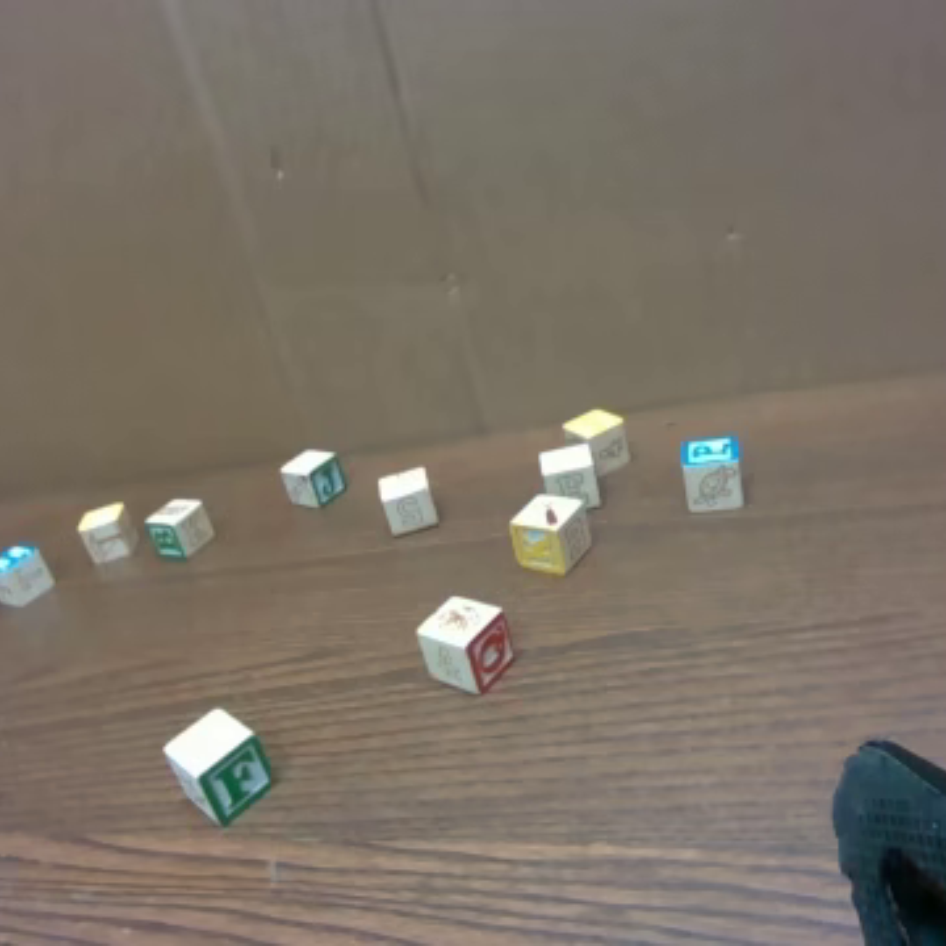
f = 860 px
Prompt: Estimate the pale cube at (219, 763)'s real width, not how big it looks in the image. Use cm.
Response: 3.7cm

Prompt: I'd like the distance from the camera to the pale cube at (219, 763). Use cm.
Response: 34.8cm

